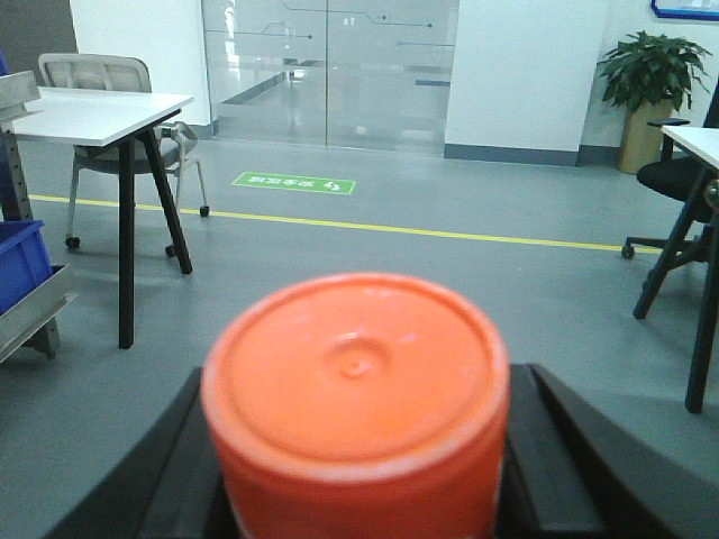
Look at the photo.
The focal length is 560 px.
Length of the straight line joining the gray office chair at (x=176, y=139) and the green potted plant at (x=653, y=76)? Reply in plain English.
distance from the gray office chair at (x=176, y=139) to the green potted plant at (x=653, y=76) is roughly 2.863 m
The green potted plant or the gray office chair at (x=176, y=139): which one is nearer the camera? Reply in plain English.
In the comparison between the green potted plant and the gray office chair at (x=176, y=139), the closer to the camera is the gray office chair.
